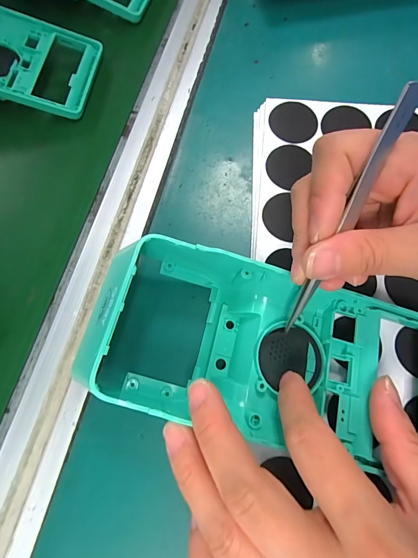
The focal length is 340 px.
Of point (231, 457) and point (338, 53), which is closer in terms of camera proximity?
point (231, 457)

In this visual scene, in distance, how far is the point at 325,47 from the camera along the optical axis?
27.4 centimetres

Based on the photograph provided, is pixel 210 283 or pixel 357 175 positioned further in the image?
pixel 210 283

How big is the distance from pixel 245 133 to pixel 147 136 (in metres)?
0.07

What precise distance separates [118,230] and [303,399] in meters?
0.15

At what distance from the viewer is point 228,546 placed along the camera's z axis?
0.13 meters

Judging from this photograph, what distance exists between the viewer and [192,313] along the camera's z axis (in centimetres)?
21.7

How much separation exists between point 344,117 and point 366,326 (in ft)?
0.51

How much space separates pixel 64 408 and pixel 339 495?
149 mm

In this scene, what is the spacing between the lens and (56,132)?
263 millimetres

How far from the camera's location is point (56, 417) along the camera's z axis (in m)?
0.20

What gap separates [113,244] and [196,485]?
148mm

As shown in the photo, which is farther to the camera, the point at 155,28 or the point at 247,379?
the point at 155,28

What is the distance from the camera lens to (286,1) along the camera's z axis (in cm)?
29.5

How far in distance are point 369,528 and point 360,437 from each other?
55mm

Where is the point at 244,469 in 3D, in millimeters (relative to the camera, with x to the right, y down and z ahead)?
(12, 66, 129)

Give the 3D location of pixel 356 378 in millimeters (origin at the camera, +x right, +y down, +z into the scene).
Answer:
(73, 48, 179)

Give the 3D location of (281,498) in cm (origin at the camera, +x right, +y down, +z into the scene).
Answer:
(2.5, 7.4, 12.7)

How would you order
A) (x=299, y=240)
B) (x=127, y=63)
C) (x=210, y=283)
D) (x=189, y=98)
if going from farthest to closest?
(x=127, y=63) → (x=189, y=98) → (x=210, y=283) → (x=299, y=240)

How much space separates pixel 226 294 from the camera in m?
0.21

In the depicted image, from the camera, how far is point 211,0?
0.29m

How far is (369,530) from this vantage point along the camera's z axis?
11.9 centimetres

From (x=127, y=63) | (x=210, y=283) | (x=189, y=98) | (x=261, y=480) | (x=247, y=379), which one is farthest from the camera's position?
(x=127, y=63)
